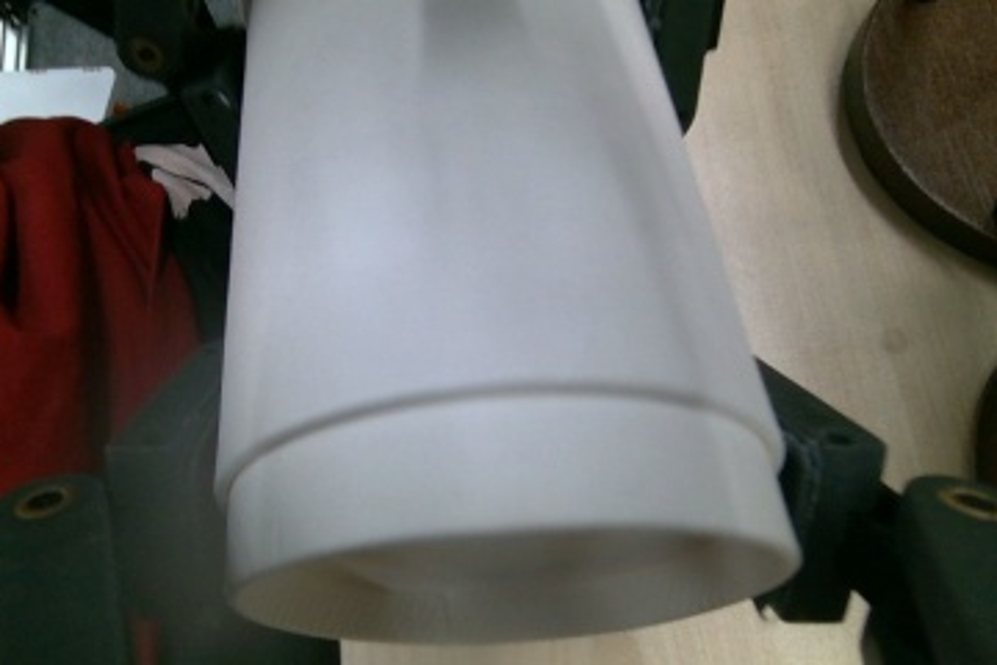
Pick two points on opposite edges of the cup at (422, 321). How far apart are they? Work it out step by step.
Real size: about 5.8 cm
Endpoints: (228, 321), (740, 321)
Apparent size = 740 - 228 = 512 px
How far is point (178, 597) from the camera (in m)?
0.065
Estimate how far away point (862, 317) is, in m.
0.152
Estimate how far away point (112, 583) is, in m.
0.054
